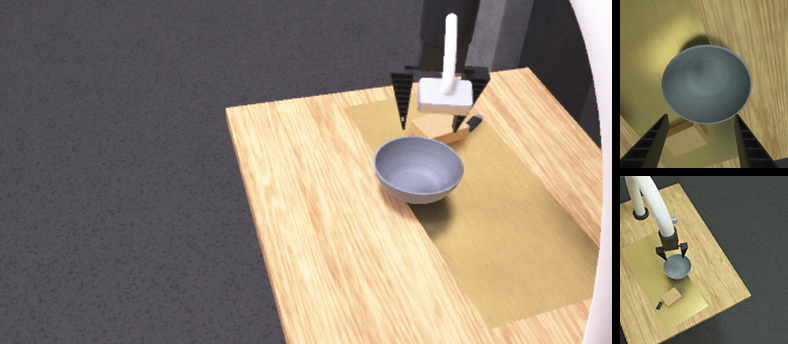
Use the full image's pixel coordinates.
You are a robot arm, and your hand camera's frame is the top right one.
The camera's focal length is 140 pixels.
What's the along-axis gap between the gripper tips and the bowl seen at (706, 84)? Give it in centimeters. 11.8 cm
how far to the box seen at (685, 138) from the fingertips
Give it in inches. 6.7 in
